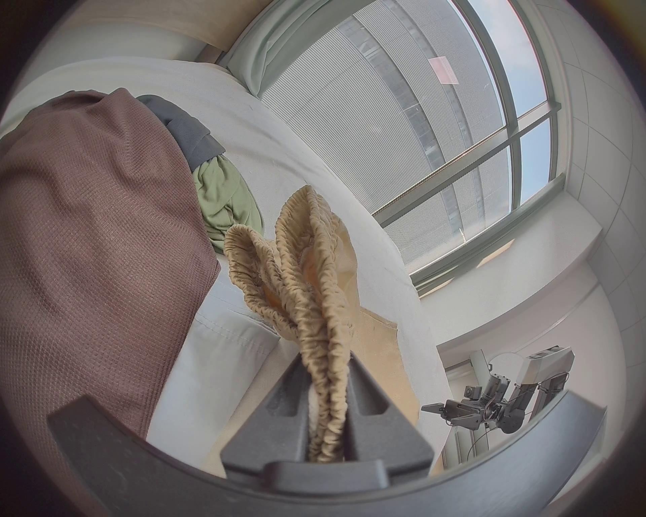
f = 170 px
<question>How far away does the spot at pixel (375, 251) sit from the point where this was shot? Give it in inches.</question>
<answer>30.0 in</answer>
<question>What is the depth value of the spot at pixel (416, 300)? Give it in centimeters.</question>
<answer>104.8 cm</answer>
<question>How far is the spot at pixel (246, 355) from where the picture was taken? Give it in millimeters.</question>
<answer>139 mm</answer>
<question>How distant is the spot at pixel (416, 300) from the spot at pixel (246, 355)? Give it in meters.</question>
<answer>1.153 m</answer>
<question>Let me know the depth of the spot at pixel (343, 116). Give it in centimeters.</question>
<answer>89.2 cm</answer>
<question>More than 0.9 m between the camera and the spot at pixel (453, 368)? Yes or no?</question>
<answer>yes</answer>
